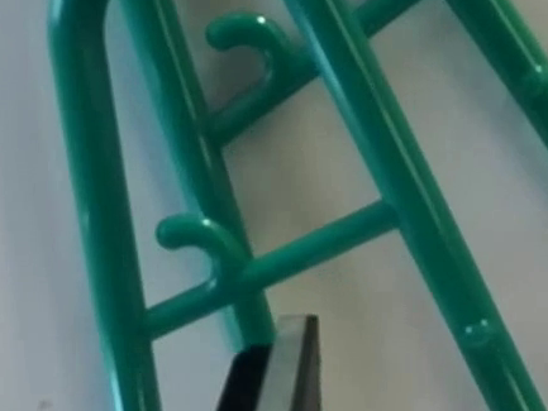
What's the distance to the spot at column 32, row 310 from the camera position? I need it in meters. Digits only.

0.179

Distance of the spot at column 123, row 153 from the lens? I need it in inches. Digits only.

6.6

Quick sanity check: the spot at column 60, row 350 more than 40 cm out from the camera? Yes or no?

No

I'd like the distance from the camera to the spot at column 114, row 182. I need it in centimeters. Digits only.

15.4

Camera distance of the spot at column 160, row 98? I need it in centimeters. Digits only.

15.7

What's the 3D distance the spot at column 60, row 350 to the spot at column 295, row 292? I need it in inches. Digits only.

2.0

